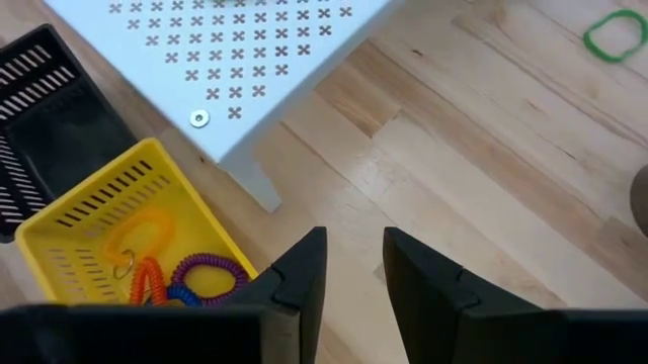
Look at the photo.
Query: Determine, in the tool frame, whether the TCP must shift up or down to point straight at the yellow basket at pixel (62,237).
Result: Move down.
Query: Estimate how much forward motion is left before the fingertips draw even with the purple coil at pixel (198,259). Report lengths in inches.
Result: 5.1 in along the approach axis.
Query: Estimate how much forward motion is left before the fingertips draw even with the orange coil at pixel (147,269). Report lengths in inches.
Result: 4.4 in along the approach axis.
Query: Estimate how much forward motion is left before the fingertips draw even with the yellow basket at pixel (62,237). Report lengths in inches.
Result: 4.8 in along the approach axis.
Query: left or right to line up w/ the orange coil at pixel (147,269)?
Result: It's left for the orange coil at pixel (147,269).
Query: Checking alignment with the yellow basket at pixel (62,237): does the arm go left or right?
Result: It's left for the yellow basket at pixel (62,237).
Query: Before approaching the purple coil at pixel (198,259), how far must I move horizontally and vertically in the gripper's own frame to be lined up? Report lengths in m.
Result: It's 0.111 m left and 0.094 m down in the gripper's frame.
